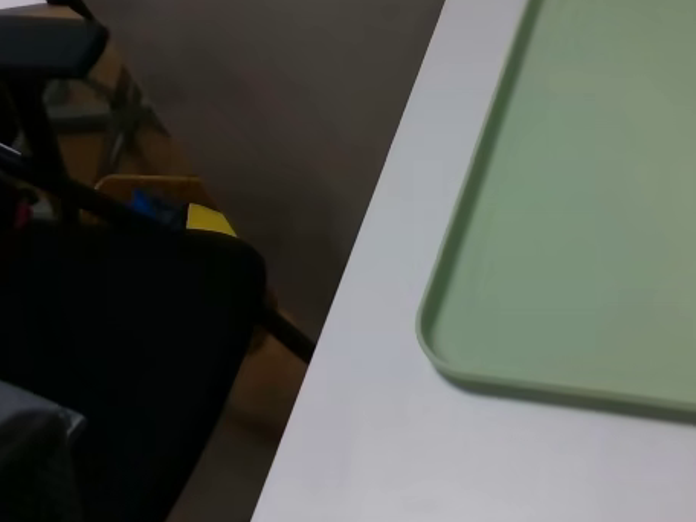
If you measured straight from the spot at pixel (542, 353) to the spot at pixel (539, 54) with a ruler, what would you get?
0.199m
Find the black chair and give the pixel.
(80, 325)
